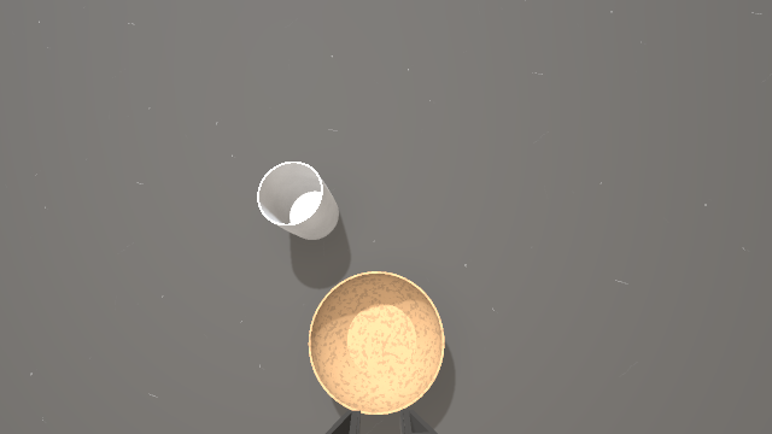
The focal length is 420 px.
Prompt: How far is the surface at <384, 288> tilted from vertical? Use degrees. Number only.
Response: 37

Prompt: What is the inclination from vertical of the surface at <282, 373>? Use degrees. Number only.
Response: 90

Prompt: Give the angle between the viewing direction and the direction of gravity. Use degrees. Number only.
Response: 17

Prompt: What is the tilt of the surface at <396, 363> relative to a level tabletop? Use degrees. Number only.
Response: 1

